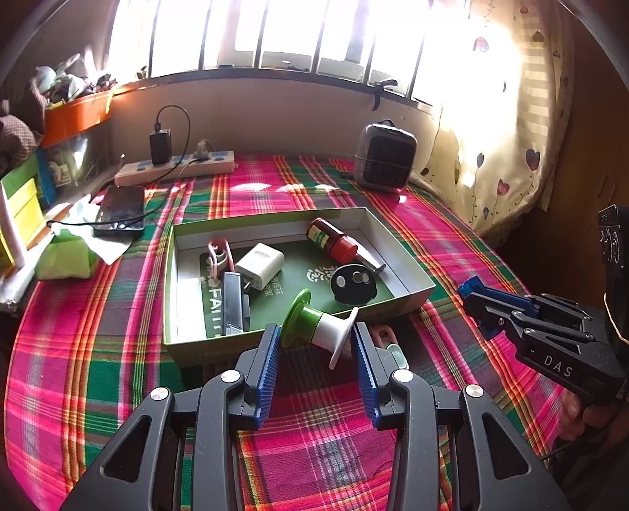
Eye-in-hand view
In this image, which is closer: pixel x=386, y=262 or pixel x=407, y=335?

Pixel x=407, y=335

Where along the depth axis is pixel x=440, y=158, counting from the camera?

23.6 inches

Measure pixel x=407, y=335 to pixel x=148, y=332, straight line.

9.4 inches

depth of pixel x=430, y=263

12.1 inches

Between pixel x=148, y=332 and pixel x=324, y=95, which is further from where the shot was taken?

Pixel x=324, y=95

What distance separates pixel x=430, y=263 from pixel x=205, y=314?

11.1 inches

